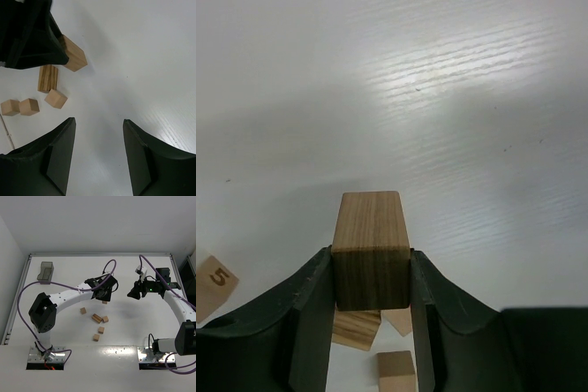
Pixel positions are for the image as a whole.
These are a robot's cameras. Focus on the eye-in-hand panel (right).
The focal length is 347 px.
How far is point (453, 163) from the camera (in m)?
0.256
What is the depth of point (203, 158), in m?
0.240
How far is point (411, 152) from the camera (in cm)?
25.1
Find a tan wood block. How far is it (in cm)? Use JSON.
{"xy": [371, 239], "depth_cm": 13.7}
